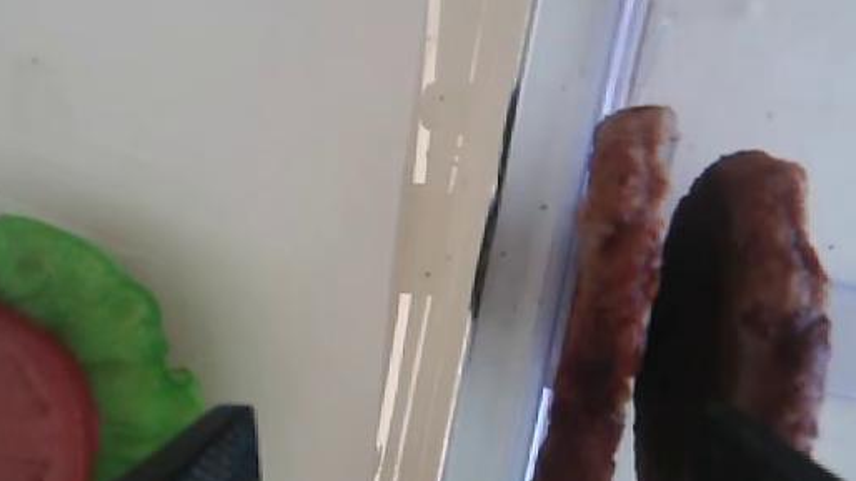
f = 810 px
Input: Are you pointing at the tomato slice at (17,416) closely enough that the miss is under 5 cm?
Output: No.
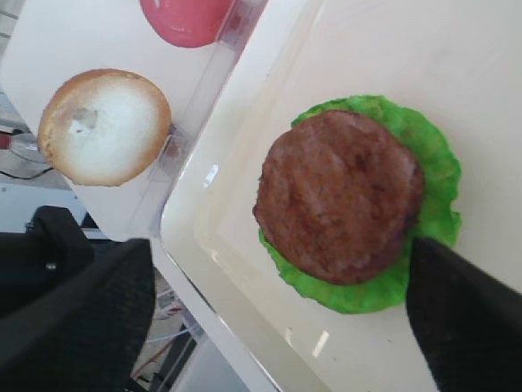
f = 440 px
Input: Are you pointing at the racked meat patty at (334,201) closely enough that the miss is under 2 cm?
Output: No.
